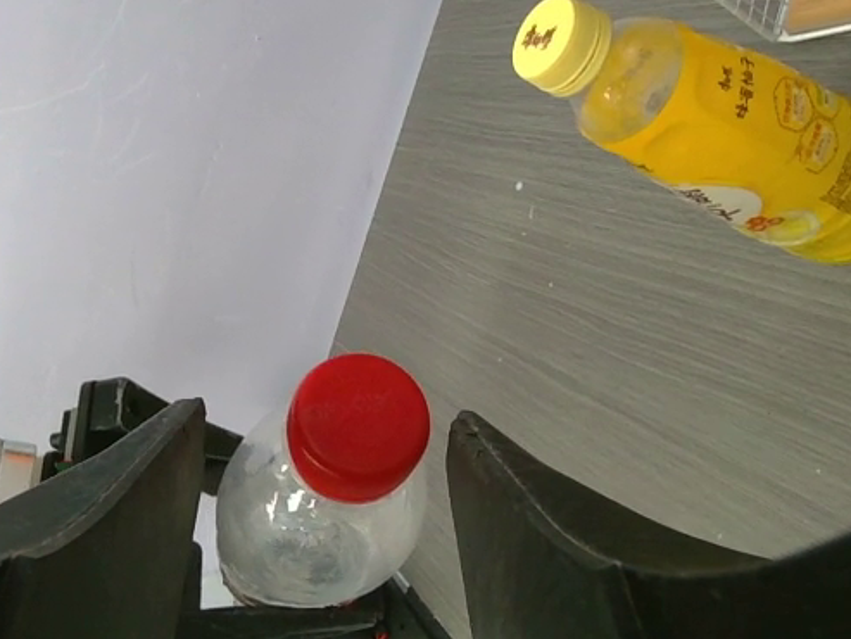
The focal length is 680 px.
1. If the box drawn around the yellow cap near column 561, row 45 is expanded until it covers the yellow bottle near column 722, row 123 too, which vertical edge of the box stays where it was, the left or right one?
Left.
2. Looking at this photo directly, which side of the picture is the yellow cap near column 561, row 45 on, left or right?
Right.
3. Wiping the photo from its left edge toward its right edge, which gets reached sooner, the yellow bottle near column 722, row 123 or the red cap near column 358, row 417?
The red cap.
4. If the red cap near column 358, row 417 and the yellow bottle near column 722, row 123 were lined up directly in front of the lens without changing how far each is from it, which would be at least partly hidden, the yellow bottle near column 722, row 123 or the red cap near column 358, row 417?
The yellow bottle.
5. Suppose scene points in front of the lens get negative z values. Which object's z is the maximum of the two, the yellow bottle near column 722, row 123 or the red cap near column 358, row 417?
The red cap.
